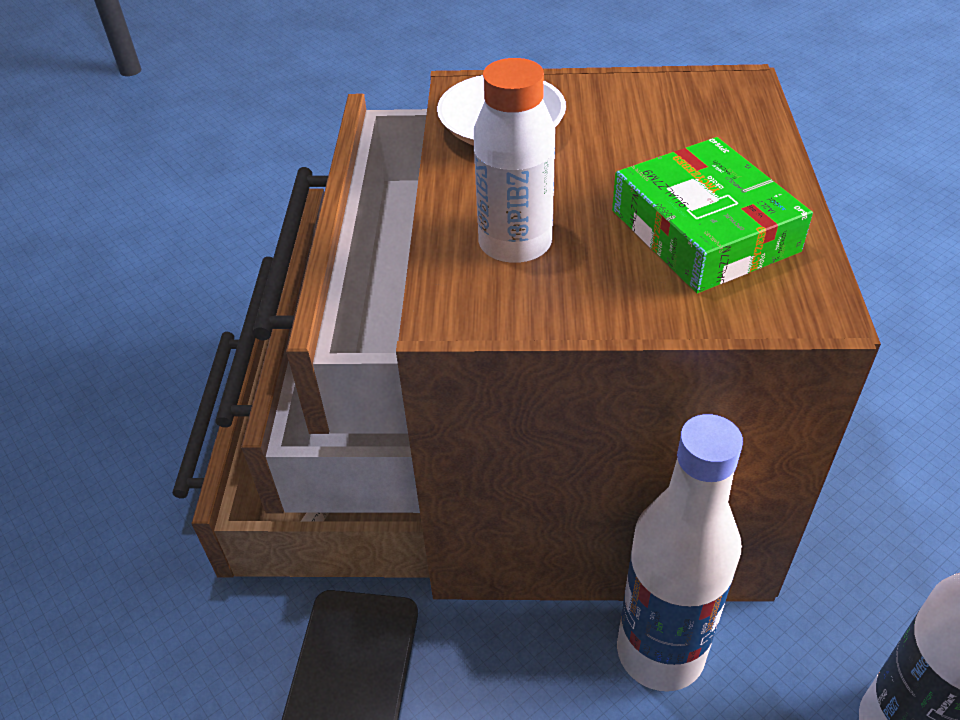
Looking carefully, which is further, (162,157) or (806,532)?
(162,157)

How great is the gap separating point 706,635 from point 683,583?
74 mm

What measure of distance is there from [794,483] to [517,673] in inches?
8.84

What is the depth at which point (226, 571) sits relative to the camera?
25.68 inches

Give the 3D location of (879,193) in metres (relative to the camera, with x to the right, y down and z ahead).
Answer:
(0.422, -0.176, 0.957)

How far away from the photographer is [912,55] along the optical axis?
1149 mm

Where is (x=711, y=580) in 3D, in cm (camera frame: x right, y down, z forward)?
(12.7, 12.1, 49.8)

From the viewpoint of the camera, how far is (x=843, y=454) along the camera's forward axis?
72.6 cm

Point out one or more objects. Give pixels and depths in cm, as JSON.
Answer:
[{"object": "box", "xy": [710, 213], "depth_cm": 48.7}]

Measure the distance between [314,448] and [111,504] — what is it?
0.256 metres

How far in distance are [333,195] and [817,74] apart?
2.601 ft

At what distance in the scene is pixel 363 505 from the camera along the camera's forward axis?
1.936 feet

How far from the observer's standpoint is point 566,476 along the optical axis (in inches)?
21.20

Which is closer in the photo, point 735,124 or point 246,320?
point 735,124

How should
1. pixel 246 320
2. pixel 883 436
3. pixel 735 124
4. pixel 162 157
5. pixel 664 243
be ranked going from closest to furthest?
pixel 664 243 → pixel 735 124 → pixel 246 320 → pixel 883 436 → pixel 162 157

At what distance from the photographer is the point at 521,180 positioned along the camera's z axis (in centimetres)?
46.9

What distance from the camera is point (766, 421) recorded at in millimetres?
497

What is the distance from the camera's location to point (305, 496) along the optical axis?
58.4 cm
